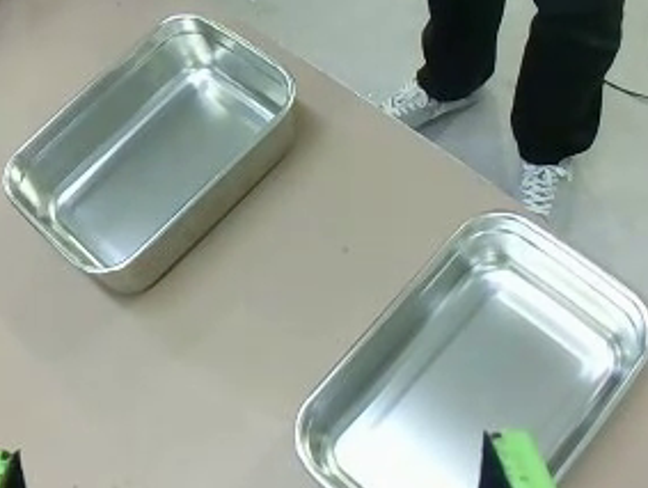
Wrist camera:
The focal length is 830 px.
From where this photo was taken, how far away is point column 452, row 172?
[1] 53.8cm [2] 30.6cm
1
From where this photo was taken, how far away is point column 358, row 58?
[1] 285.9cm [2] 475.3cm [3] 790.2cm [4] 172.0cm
4
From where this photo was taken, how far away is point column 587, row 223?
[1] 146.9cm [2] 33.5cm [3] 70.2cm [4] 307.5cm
1
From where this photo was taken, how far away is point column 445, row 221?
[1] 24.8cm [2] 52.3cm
2
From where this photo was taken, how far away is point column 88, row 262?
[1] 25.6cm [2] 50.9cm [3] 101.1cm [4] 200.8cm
2
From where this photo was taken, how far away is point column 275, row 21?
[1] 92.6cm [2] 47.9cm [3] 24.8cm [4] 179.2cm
4
